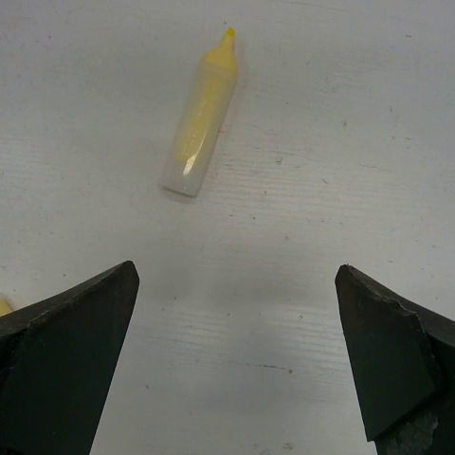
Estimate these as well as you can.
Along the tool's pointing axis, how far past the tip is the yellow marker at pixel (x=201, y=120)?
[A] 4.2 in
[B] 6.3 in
A
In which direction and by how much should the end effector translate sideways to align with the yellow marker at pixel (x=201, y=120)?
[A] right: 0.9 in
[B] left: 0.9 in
B
